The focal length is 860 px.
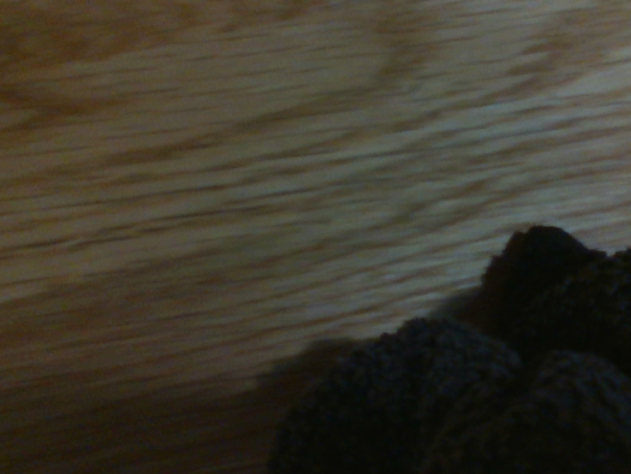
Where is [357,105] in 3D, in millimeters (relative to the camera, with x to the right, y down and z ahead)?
(9, -29, 187)

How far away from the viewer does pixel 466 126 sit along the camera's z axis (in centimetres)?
18.9

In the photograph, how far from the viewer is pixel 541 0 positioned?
195 millimetres

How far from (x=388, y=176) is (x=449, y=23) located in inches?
1.53

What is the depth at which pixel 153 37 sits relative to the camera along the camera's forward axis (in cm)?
18.6

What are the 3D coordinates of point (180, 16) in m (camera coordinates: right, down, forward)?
(-0.029, -0.048, 0.187)

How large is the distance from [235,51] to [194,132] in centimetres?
2.0

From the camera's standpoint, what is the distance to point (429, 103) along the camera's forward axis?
0.189m

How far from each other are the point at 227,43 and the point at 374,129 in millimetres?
37

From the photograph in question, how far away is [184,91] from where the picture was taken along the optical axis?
0.185 meters

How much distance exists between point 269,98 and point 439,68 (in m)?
0.039

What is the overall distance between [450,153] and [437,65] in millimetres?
20

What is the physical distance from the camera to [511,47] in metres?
0.193

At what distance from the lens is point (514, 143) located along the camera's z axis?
0.189 m

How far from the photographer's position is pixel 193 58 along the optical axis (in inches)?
7.31

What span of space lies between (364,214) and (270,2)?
51mm

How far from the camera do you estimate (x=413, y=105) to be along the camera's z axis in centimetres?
18.8

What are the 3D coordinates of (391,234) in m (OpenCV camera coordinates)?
(0.016, -0.001, 0.184)
